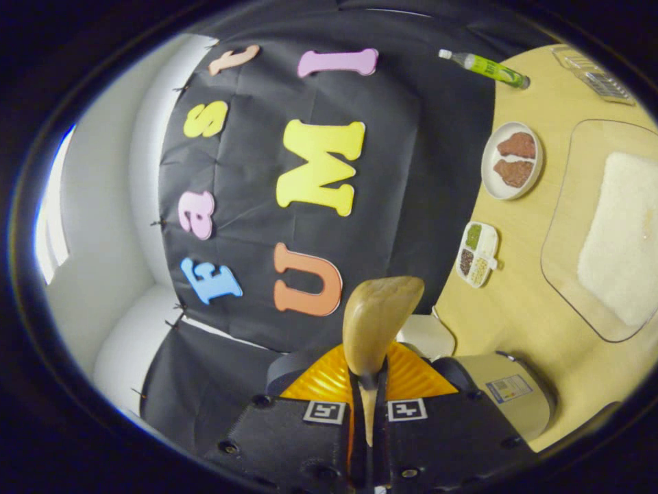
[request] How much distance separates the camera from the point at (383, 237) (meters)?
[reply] About 0.769 meters from the camera.
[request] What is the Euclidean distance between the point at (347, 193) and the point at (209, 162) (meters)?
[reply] approx 0.692 meters
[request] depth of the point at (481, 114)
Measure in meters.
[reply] 0.517 meters, roughly.
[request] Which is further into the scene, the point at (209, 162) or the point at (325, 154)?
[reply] The point at (209, 162) sits farther back.
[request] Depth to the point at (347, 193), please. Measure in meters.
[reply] Roughly 0.759 meters.
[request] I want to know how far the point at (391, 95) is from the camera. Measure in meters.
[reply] 0.569 meters from the camera.
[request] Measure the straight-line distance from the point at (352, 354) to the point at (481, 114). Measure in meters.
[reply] About 0.912 meters apart.
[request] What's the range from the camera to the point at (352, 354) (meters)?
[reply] It's roughly 0.099 meters from the lens.
